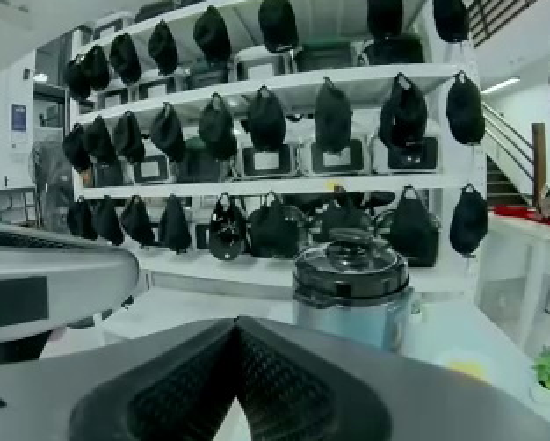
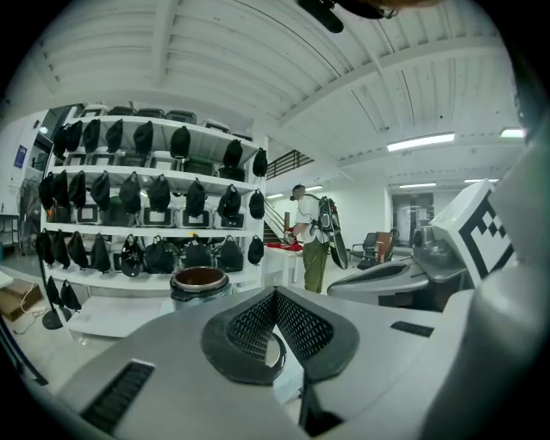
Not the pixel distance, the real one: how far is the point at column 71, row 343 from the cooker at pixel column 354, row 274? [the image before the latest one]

Around 192.3 cm.

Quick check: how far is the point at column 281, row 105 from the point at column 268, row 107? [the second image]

roughly 20.5 cm

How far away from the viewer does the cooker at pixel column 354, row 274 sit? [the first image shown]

50.0 cm from the camera.

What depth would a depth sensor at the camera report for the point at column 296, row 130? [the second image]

The depth is 224.7 cm.

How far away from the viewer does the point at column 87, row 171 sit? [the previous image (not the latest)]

Its depth is about 126.7 cm.

